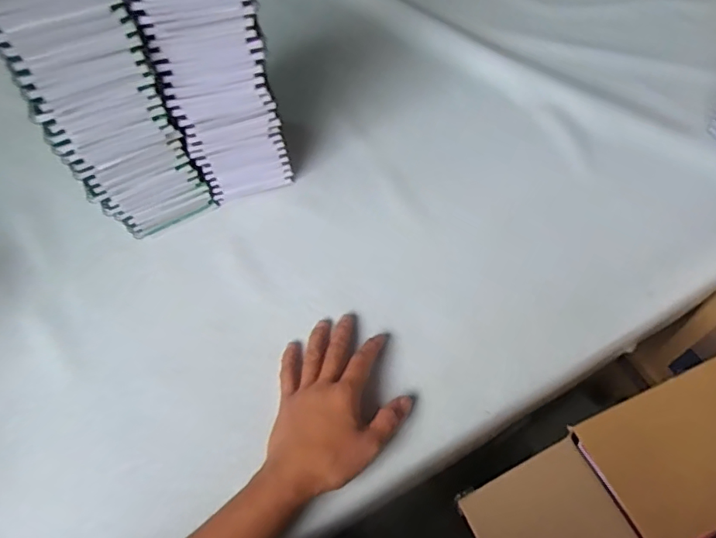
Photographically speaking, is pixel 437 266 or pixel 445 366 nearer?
pixel 445 366

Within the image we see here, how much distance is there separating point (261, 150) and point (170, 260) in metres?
0.151

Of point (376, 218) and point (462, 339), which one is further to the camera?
point (376, 218)

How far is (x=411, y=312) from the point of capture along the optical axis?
528 millimetres

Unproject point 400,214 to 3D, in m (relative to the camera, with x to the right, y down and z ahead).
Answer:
(0.049, -0.063, 0.587)

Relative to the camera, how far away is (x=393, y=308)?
528mm

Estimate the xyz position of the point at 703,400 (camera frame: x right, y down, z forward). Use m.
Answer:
(0.383, 0.145, 0.556)

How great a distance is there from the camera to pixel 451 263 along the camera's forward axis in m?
0.558

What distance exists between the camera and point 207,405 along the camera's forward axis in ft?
1.564

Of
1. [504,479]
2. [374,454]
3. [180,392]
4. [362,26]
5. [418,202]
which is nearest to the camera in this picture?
[374,454]

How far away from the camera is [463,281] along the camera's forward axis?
549 mm

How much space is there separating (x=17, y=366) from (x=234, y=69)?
0.344 m

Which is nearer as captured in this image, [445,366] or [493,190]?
[445,366]

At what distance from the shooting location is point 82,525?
0.430 meters

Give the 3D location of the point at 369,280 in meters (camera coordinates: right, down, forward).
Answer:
(0.013, 0.011, 0.543)

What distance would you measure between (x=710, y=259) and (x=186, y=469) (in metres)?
0.550

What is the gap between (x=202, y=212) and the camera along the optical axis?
59.0cm

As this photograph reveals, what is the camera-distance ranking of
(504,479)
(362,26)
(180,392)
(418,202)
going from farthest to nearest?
1. (362,26)
2. (418,202)
3. (504,479)
4. (180,392)

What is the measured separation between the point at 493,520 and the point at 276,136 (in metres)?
0.458

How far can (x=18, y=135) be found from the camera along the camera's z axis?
0.701m

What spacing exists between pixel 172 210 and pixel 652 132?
603 mm

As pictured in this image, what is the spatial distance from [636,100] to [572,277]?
33.4 cm

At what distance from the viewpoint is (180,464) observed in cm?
45.0
